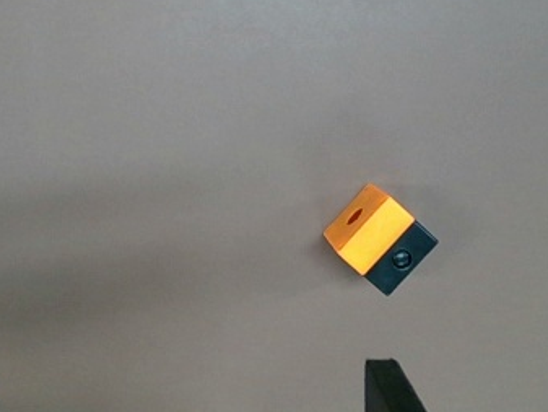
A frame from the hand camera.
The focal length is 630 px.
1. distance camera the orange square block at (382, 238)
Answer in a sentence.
Relative to the camera, the orange square block at (382, 238) sits at a depth of 576 mm.
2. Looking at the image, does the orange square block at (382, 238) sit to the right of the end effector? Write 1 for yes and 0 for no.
1
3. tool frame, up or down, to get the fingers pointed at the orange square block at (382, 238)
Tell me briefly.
Shift down.
